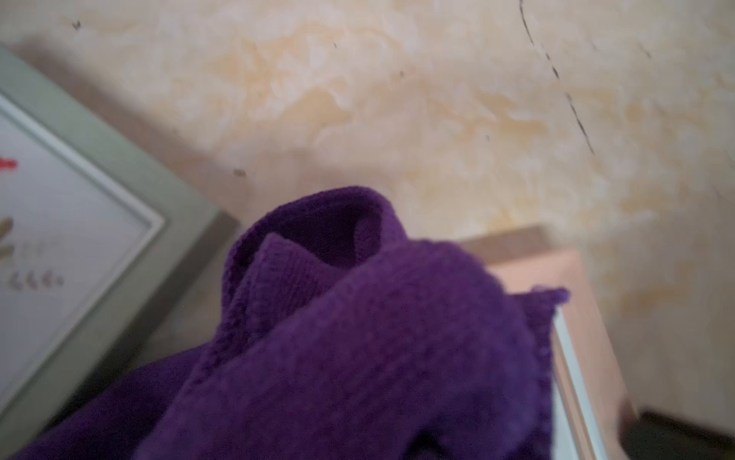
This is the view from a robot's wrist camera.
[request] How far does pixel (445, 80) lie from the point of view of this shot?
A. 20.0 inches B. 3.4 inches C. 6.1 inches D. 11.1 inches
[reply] C
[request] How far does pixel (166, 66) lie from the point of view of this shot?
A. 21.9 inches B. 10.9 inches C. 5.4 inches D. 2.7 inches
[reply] C
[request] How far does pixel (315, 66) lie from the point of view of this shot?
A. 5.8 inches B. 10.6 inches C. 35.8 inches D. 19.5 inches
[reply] A
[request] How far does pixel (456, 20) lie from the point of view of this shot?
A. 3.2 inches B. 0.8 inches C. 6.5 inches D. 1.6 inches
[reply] C
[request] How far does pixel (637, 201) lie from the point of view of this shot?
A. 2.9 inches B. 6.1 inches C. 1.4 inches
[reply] B
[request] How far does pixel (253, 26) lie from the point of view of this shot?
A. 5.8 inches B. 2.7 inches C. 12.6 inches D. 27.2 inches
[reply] A
